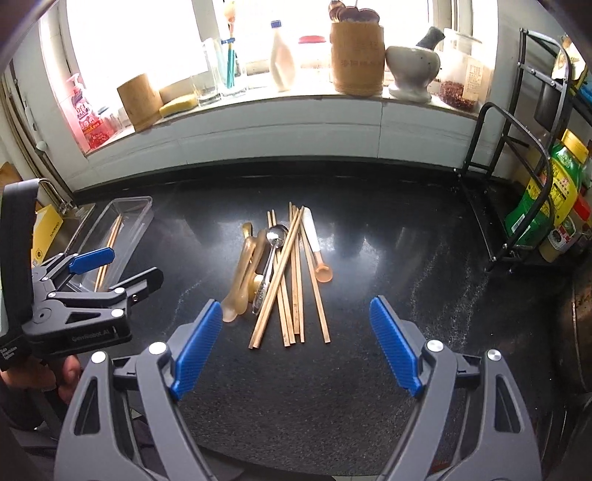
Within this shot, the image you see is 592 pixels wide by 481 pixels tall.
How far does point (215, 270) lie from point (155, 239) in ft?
0.61

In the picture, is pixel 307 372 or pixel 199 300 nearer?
pixel 307 372

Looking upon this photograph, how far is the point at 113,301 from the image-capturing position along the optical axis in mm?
110

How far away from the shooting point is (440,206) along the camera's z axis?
386 mm

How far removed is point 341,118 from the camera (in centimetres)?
37.0

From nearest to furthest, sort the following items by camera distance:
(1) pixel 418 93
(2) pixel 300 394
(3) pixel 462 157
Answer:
(2) pixel 300 394
(1) pixel 418 93
(3) pixel 462 157

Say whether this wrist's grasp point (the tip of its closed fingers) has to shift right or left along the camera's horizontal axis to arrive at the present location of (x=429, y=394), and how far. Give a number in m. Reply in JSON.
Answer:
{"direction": "right", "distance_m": 0.039}

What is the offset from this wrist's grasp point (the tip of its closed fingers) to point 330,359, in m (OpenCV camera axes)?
(0.040, 0.110, 0.127)

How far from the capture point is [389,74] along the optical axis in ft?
1.12

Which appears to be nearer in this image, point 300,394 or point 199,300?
point 300,394

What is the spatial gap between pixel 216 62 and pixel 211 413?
0.61 metres

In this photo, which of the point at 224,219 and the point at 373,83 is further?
the point at 224,219

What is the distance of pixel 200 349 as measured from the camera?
8.4cm

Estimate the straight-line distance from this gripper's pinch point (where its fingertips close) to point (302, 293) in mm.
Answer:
182

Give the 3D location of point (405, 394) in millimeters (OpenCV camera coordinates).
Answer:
(135, 189, 212)

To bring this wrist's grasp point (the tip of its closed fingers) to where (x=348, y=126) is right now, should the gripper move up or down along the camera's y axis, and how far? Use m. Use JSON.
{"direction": "up", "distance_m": 0.255}

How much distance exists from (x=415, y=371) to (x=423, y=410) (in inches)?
0.82

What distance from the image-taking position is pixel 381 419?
0.20 meters

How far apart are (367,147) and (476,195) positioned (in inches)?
10.73

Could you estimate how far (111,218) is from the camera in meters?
0.47

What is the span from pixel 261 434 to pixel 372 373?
16.0 centimetres

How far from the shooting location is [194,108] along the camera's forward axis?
39.6 centimetres

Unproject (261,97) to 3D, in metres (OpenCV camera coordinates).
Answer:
(-0.069, -0.278, 0.366)

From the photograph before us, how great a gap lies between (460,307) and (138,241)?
24.62 inches

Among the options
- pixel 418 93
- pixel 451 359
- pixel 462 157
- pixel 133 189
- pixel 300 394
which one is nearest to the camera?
pixel 451 359

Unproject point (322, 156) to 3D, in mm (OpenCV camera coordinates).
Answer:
(52, -178, 444)

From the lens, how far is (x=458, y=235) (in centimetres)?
34.1
